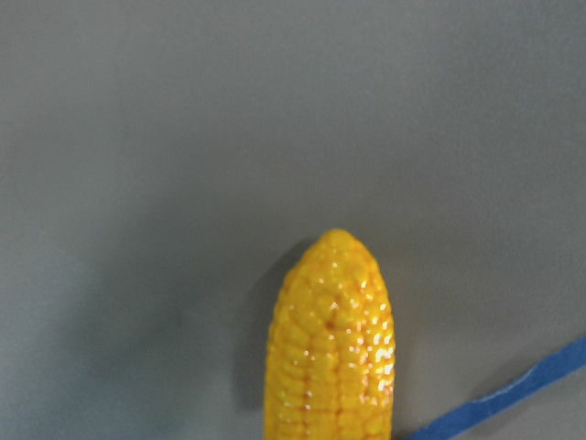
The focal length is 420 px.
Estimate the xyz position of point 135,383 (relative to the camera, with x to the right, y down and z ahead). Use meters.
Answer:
(-0.064, 0.067, 0.170)

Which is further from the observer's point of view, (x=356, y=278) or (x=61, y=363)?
(x=61, y=363)

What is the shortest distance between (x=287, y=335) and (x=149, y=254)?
65 millimetres

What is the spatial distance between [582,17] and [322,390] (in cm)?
12.4

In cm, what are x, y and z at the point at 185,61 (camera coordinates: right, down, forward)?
(-3.4, -5.0, 13.4)

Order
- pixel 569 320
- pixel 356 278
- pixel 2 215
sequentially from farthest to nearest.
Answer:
pixel 2 215
pixel 569 320
pixel 356 278

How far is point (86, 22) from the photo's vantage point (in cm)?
13.5

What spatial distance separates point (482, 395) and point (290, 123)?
116mm

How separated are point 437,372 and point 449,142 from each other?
0.265ft

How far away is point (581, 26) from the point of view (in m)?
0.12

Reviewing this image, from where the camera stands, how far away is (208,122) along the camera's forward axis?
0.14 metres

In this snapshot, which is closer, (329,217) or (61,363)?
(329,217)

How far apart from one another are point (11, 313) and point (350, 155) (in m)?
0.15

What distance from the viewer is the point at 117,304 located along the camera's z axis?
0.16 m

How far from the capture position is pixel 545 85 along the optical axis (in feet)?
0.40

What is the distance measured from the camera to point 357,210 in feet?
0.45

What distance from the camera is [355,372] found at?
0.374ft

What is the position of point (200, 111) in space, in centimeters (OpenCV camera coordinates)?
(-3.0, -3.5, 13.7)

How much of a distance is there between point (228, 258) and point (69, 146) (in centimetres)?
6.8

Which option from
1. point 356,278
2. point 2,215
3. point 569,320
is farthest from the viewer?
point 2,215

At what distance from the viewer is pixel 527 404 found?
0.15m

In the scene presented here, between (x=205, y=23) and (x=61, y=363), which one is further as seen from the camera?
(x=61, y=363)

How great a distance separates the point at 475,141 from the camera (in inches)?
5.03
